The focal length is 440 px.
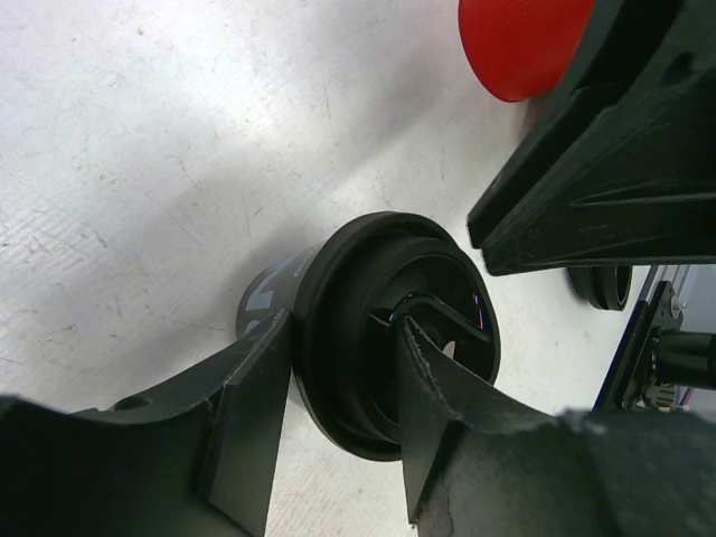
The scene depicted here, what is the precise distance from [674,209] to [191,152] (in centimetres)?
20.0

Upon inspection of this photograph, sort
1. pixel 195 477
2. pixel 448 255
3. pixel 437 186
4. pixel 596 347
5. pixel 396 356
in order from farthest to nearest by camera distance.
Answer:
pixel 596 347, pixel 437 186, pixel 448 255, pixel 396 356, pixel 195 477

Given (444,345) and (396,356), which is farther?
(444,345)

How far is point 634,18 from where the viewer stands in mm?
143

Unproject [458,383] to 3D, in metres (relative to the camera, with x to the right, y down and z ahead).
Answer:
(0.020, 0.022, 0.087)

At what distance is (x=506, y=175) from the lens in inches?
6.69

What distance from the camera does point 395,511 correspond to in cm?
27.8

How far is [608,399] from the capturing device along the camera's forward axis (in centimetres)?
44.4

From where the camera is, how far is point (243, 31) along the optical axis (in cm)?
22.9

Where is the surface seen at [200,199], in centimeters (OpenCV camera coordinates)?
(-7.5, -3.6, 21.3)

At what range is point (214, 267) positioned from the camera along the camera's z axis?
0.709 feet

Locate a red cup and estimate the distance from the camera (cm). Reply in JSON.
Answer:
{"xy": [520, 45], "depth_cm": 30.9}

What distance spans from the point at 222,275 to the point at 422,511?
0.543 feet

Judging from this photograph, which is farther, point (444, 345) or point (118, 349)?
point (118, 349)

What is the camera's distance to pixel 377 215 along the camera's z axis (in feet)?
0.503

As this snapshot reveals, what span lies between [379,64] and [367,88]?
2.1 cm

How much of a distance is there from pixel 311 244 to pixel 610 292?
292 mm

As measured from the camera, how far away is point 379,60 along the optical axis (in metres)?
0.284
